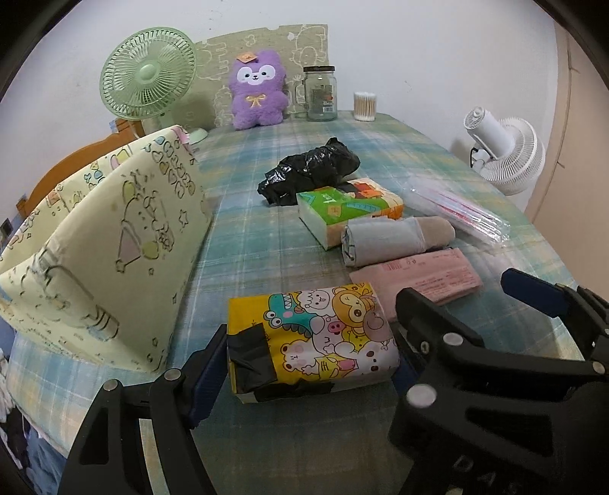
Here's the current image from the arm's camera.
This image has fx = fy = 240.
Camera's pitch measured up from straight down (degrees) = 47
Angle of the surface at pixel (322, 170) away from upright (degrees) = 27
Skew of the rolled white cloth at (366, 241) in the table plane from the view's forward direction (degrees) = 88
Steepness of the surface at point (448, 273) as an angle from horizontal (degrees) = 3
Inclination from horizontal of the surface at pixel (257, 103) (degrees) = 74
